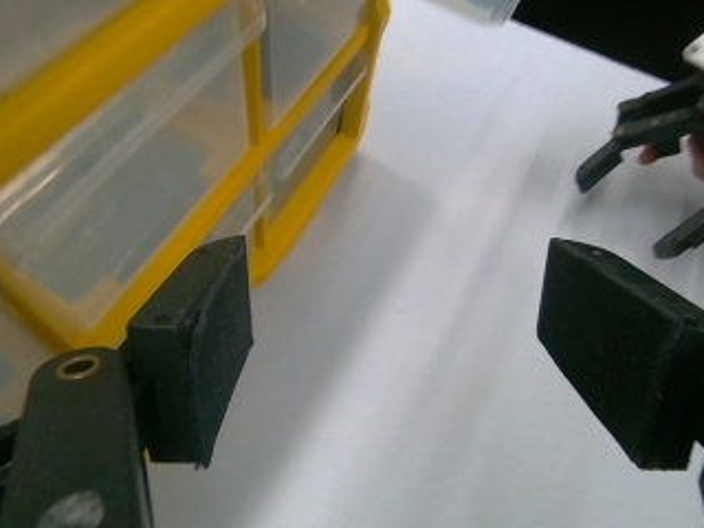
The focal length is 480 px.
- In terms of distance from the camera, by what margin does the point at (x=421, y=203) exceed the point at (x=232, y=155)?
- The point at (x=421, y=203) is 16.0 centimeters farther back.
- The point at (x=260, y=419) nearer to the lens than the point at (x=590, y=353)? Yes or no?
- No.
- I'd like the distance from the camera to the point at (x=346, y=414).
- 29.4 centimeters from the camera.
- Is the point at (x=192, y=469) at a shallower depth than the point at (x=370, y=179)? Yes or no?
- Yes.
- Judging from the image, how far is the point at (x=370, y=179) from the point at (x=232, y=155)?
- Around 17.9 centimeters, point to point.
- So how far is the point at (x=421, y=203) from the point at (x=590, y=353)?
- Approximately 29.9 centimeters.
